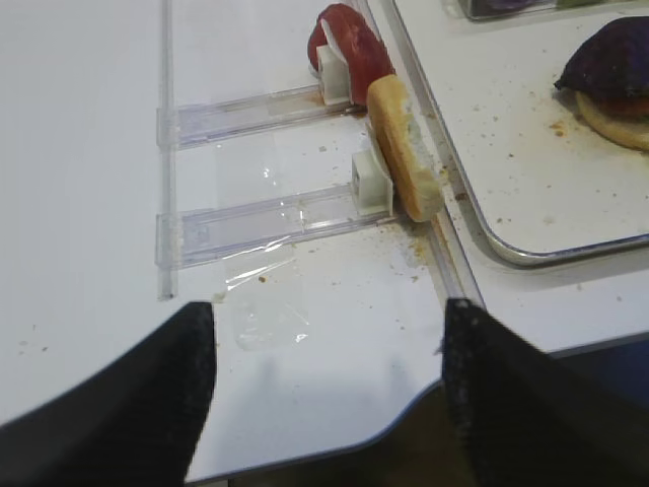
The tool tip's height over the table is 15.9cm.
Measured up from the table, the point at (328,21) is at 5.4cm.
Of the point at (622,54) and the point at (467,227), the point at (467,227) is lower.
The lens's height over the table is 27.6cm.
